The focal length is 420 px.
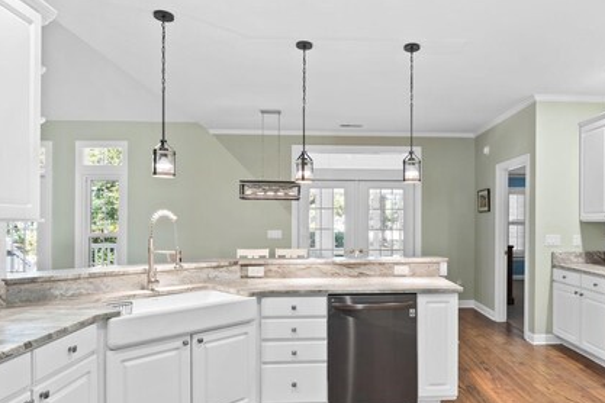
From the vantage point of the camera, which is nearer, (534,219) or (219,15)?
(219,15)

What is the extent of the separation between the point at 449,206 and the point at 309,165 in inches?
150

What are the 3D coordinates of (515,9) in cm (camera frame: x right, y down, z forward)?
(137, -123, 264)

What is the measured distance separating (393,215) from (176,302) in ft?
14.1

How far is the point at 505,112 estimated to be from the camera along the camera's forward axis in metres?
5.01

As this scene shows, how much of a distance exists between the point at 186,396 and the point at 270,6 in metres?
2.42

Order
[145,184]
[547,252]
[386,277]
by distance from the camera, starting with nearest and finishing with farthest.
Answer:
1. [386,277]
2. [547,252]
3. [145,184]

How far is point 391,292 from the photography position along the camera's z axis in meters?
2.78

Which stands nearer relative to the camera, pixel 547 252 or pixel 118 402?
pixel 118 402

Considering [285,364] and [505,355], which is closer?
[285,364]

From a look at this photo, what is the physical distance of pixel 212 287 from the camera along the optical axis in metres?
3.06

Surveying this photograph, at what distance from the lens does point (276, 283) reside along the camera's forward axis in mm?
3160

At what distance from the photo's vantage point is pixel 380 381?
2.76 meters

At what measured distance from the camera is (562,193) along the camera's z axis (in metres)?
4.23

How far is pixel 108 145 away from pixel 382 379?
17.4 feet

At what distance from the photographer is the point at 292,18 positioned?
297cm

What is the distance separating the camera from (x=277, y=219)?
644cm

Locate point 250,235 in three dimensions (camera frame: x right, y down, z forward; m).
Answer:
(-0.75, 0.53, 6.47)

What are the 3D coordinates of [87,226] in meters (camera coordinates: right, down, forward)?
(-2.98, 0.39, 6.42)

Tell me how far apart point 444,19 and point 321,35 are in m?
0.89

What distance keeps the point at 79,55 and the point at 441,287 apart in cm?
423

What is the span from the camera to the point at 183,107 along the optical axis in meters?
5.52

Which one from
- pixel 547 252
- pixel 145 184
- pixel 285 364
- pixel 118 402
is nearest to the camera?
pixel 118 402
